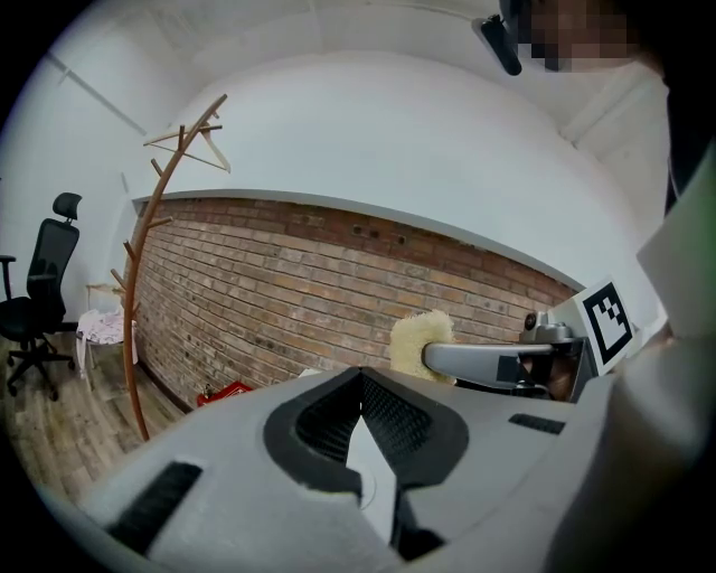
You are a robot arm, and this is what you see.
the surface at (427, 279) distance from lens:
0.666 metres
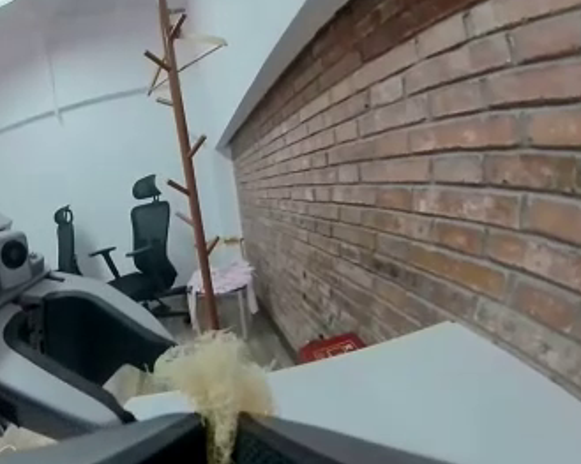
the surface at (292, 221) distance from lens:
1.272 metres
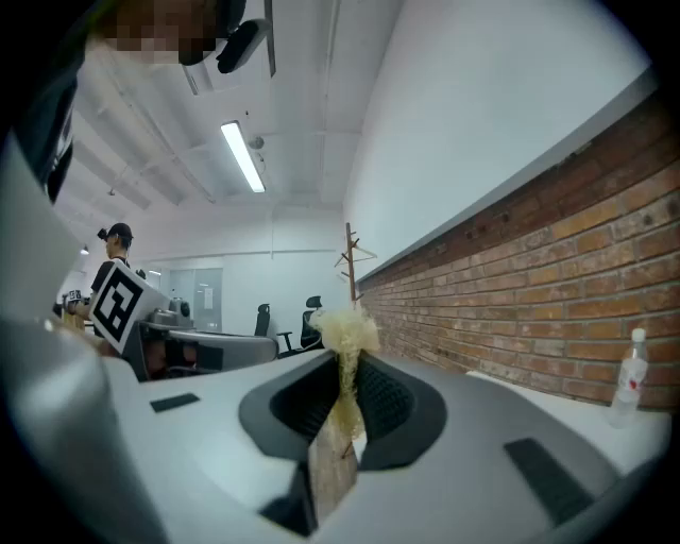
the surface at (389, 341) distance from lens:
1.536 metres
